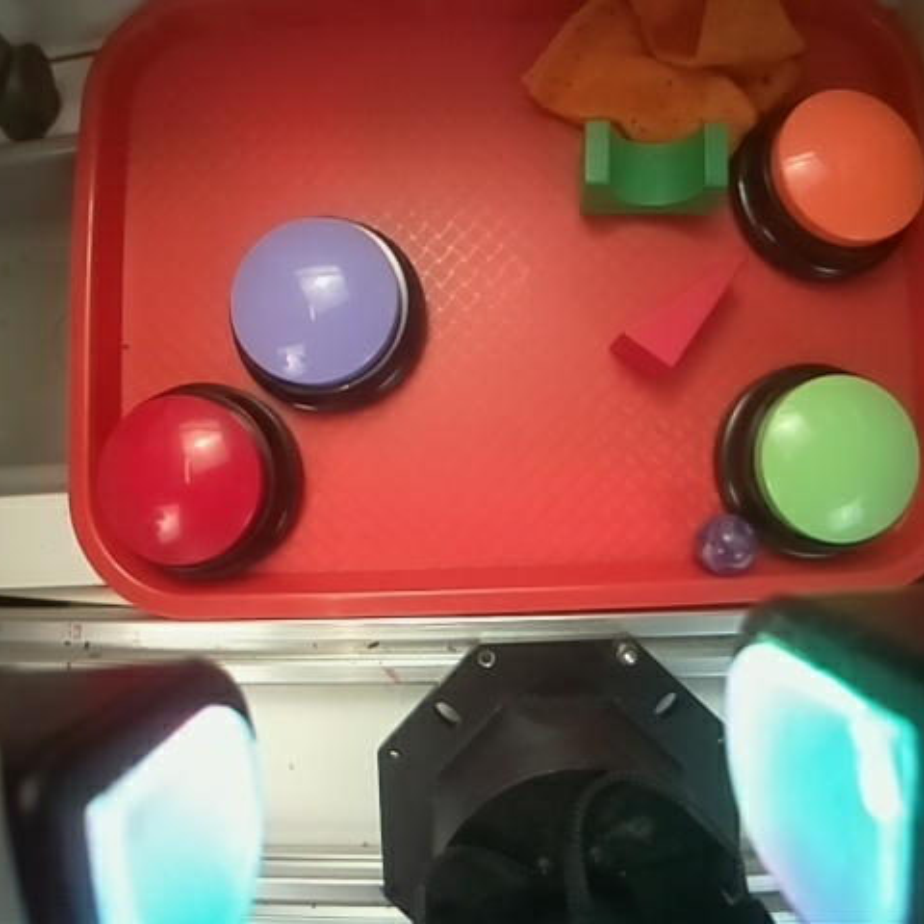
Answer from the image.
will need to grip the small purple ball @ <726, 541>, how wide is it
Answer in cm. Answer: Roughly 2.6 centimeters.
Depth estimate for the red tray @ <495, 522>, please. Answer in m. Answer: Roughly 0.289 meters.
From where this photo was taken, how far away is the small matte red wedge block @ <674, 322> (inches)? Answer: Roughly 10.4 inches.
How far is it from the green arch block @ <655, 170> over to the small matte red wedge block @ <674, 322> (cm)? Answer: Roughly 7.3 centimeters.
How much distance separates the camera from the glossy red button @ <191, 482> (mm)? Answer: Roughly 259 millimeters.
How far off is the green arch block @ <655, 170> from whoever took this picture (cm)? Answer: Roughly 27.9 centimeters.
